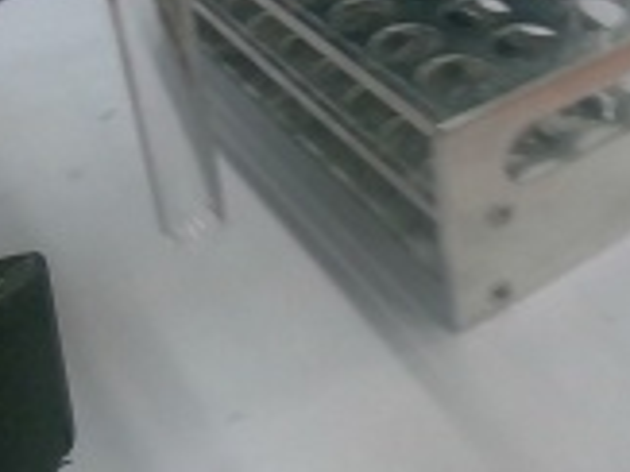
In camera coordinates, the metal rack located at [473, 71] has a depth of 0.220 m.
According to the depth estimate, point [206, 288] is 0.284 m from the camera.
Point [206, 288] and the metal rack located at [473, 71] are 0.117 m apart.
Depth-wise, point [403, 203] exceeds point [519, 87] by 0.045 m.
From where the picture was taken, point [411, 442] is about 0.223 m away.
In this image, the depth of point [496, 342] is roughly 0.243 m.
